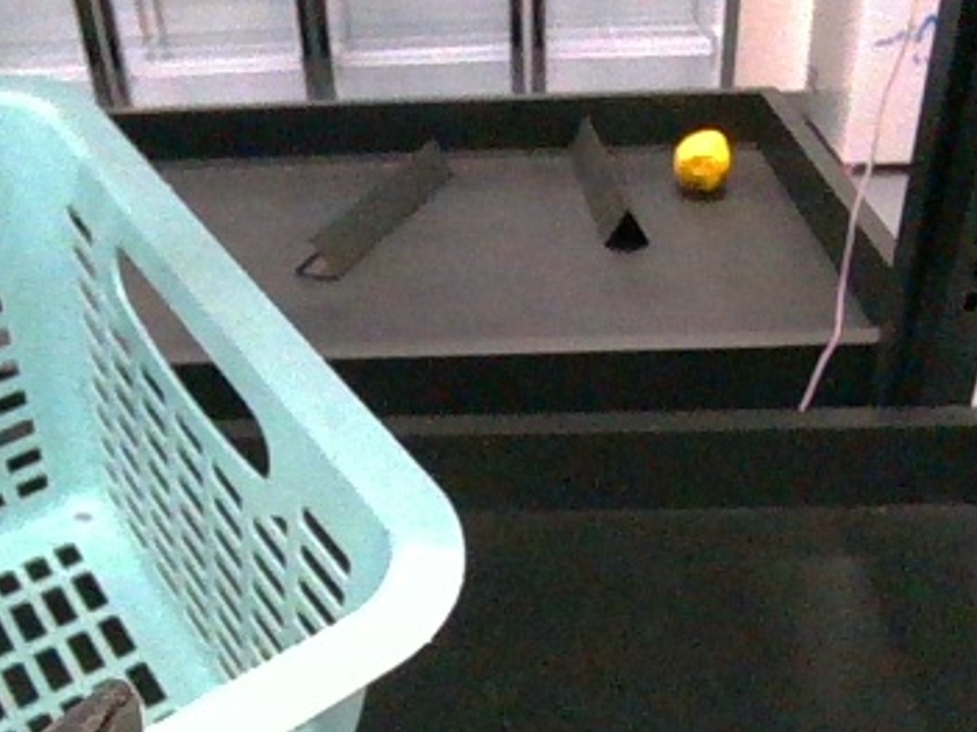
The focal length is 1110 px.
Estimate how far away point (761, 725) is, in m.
0.636
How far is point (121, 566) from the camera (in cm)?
48.5
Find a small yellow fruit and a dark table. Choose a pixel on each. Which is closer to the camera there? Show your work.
Small yellow fruit: at (700, 162), depth ≈ 130.5 cm
Dark table: at (783, 641), depth ≈ 69.6 cm
Comparison: 69.6 < 130.5
Closer: dark table
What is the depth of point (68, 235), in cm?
40.5
